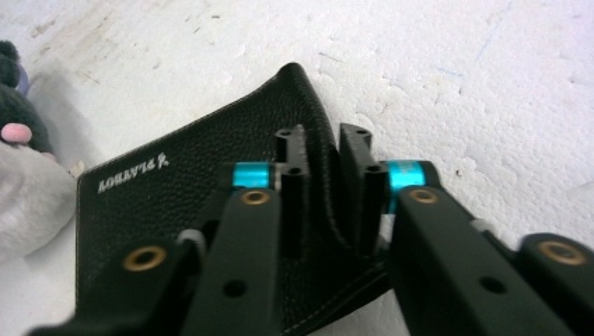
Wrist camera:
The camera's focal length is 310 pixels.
Input: distance from the point at column 56, row 167 to the wallet at column 174, row 203?
Output: Measured in 3D, the distance from the point at column 56, row 167 to the wallet at column 174, row 203 is 66 mm.
Input: I need to know: is the wallet at column 174, row 203 over 300 mm from the camera?
Output: No.
Input: Which is closer: the point at column 56, row 167, the point at column 457, row 156?
Output: The point at column 56, row 167 and the point at column 457, row 156 differ in depth, and the closer of them is the point at column 457, row 156.
Input: Now find how far the point at column 300, row 235 is from the point at column 498, row 42.
Output: The estimated distance from the point at column 300, row 235 to the point at column 498, row 42 is 114 mm.
Input: Ranking the point at column 447, row 262 and the point at column 485, row 136 by distance from the camera, which comes out farther?
Output: Comparing the point at column 447, row 262 with the point at column 485, row 136, the object at greater depth is the point at column 485, row 136.
Input: Depth check: is the point at column 300, row 235 in front of the point at column 447, row 34 from the camera's point of view?
Output: Yes.
